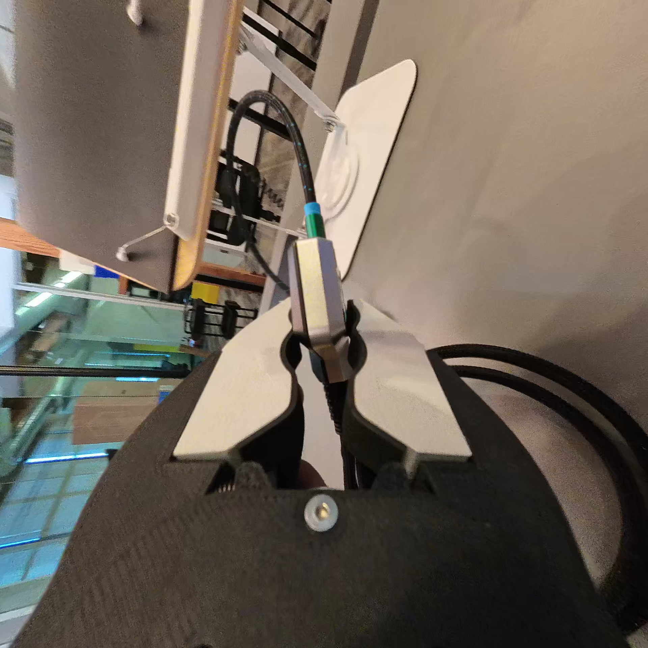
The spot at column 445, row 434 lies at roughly 66 mm from the camera.
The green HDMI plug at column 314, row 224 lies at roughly 111 mm from the camera.
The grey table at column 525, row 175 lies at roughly 157 mm from the camera.
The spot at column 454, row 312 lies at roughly 187 mm from the camera.
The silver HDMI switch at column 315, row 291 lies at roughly 92 mm from the camera.
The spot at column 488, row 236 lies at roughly 173 mm from the camera.
